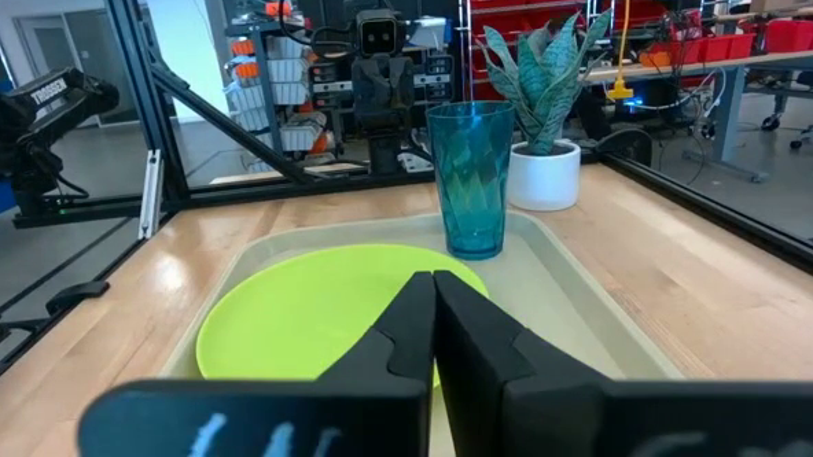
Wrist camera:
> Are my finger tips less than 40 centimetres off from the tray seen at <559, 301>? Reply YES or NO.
YES.
